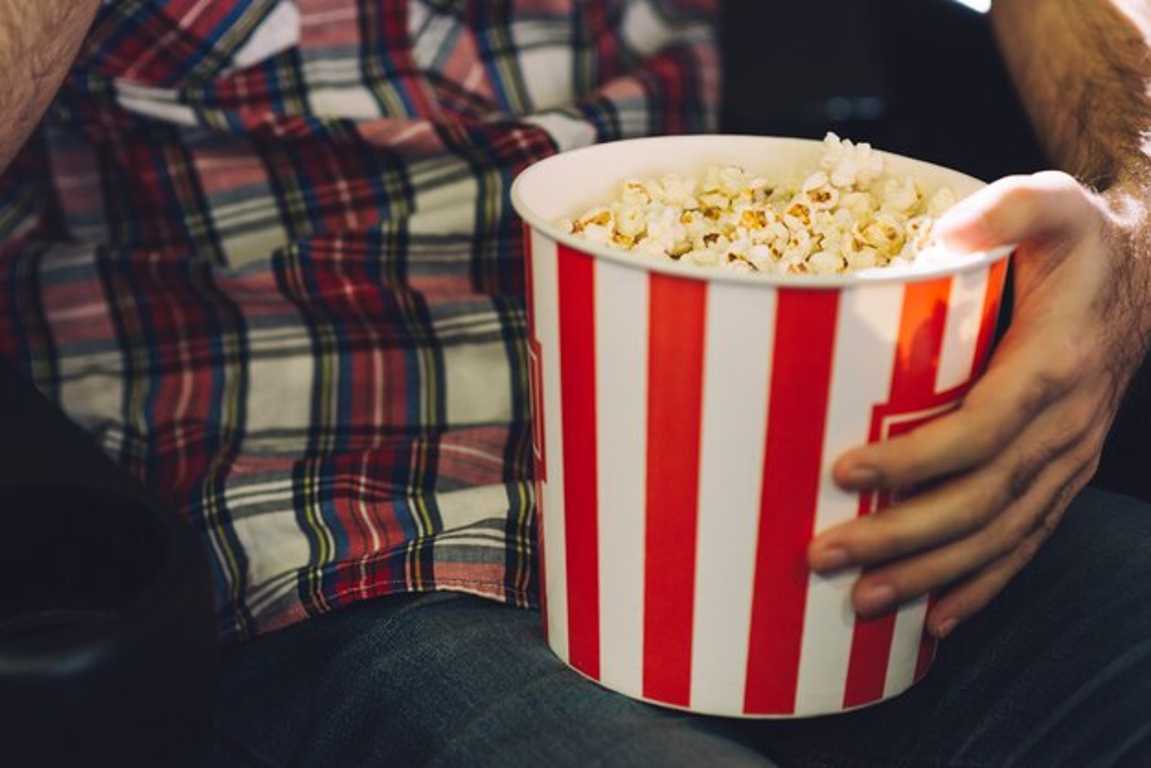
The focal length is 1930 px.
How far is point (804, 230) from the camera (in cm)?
72.9
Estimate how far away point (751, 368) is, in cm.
66.8
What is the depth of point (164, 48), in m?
0.94
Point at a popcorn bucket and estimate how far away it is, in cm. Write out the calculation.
Pixel: (727, 440)
Opposite edges: (721, 136), (732, 715)
Apparent size = sqrt((732 - 721)**2 + (715 - 136)**2) = 579 px
True size ~ 21.0 cm
Distance = focal length * true size / apparent size = 1930 * 21.0 / 579 = 70.0 cm
